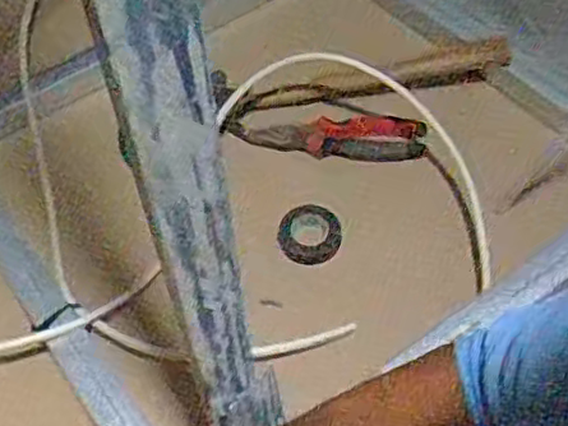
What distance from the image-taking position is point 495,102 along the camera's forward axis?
0.856 metres

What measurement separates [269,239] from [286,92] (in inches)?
8.21

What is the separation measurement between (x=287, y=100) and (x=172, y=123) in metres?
0.616

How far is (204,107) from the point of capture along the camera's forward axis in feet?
0.918

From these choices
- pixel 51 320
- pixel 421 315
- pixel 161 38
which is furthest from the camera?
pixel 421 315

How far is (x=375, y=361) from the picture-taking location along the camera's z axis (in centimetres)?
72.9

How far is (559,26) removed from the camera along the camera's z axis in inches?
31.51

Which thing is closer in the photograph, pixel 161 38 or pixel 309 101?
pixel 161 38

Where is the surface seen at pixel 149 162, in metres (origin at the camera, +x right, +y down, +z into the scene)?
(-0.052, -0.019, 0.286)

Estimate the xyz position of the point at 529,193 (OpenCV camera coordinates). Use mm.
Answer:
(263, -21, 805)

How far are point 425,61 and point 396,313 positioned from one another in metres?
0.305

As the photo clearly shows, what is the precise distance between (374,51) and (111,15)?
771mm

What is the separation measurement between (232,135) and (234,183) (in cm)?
5.9

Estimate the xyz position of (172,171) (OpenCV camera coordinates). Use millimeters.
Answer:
(-44, -17, 295)

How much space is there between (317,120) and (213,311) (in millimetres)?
505

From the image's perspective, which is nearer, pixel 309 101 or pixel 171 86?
pixel 171 86

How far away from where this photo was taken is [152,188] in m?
0.297

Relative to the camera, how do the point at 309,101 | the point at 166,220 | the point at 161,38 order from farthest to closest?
the point at 309,101, the point at 166,220, the point at 161,38

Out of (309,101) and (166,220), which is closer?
(166,220)

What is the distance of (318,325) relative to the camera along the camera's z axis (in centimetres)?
74.9

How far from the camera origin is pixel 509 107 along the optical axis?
862 millimetres

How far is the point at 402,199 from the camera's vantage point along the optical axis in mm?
807

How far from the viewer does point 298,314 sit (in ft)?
2.426
